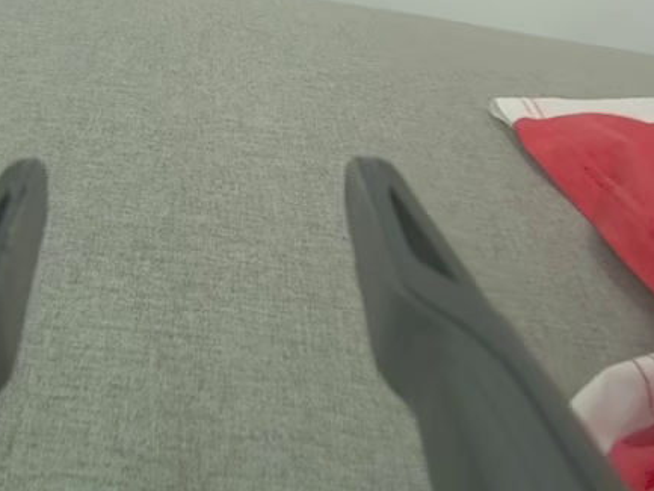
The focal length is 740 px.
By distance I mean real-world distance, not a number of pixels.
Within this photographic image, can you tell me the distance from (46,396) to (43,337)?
19 millimetres

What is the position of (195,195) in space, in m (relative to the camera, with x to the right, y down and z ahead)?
(-0.047, -0.018, 0.259)

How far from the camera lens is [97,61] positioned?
311mm

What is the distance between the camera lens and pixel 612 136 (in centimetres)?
33.2

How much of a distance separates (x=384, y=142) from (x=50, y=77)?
0.474 feet

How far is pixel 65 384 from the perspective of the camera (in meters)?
0.20

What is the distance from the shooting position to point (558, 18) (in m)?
0.68

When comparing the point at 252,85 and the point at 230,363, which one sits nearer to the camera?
the point at 230,363

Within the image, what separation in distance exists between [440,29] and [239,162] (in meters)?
0.23

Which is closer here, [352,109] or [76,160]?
[76,160]

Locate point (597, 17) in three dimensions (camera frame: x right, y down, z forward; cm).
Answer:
(23.7, -20.4, 68.6)

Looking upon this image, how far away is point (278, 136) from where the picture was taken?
30.1cm

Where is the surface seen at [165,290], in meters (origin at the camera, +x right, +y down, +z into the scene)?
(-0.050, 0.014, 0.226)

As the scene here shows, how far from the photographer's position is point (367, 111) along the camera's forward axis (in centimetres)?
33.6

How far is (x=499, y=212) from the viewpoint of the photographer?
0.30 m

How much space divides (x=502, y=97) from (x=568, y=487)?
0.34 m

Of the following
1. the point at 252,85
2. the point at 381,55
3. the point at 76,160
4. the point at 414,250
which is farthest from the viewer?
the point at 381,55

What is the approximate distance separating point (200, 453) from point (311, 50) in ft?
0.78

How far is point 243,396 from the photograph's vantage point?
21.0cm

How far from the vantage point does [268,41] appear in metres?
0.37

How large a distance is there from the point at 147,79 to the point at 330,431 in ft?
0.57

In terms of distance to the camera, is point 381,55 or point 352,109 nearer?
point 352,109

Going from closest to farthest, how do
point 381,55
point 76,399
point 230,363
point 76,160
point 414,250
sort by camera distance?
point 414,250, point 76,399, point 230,363, point 76,160, point 381,55
